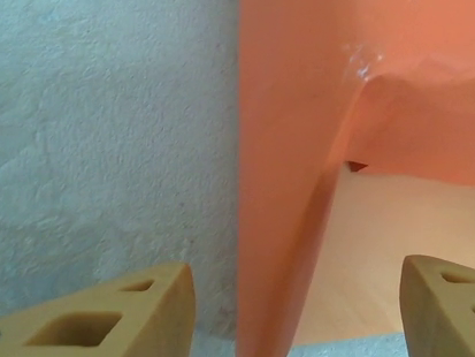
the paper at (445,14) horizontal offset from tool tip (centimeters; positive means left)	-2.8
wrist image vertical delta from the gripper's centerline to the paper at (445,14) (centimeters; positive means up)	5.2
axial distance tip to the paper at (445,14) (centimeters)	1.4
